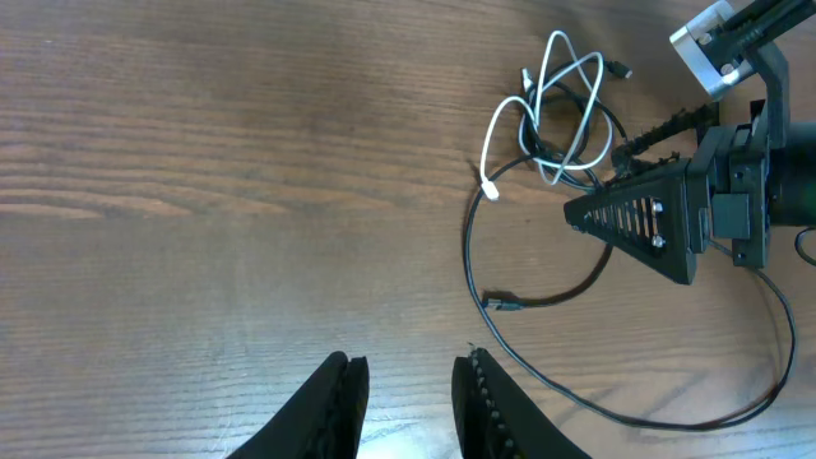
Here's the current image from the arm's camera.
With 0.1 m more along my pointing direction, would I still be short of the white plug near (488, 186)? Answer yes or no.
Yes

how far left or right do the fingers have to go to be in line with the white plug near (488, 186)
Right: 7.1 cm

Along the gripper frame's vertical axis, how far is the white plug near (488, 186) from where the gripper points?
Down: 5.9 cm

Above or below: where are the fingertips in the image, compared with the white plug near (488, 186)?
Below

